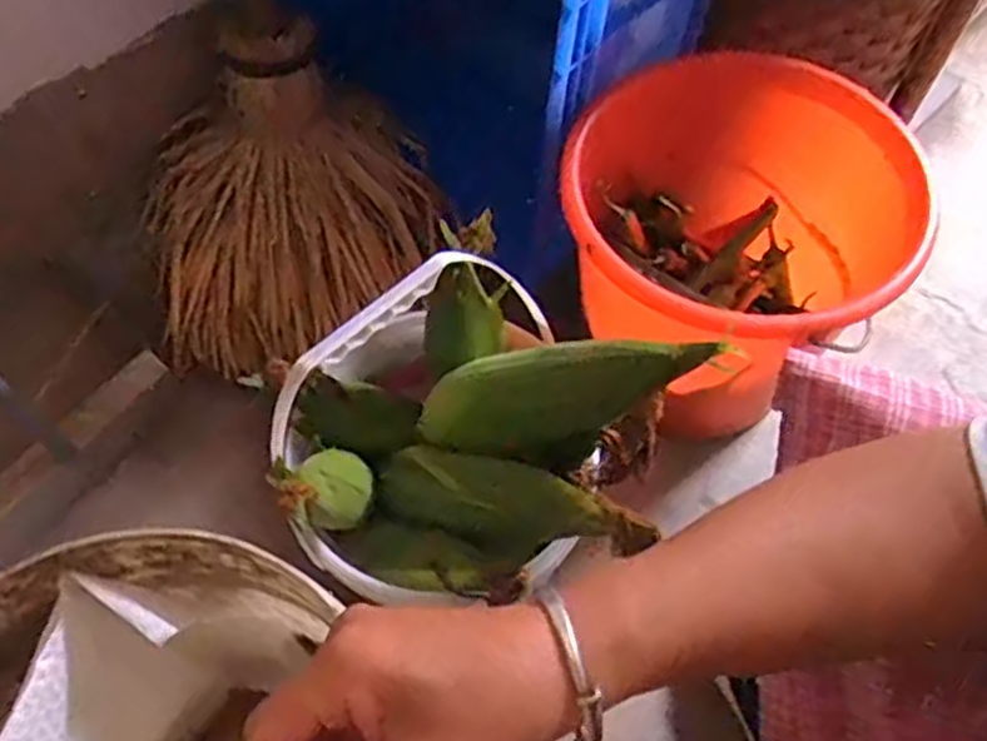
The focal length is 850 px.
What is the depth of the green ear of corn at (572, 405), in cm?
59.6
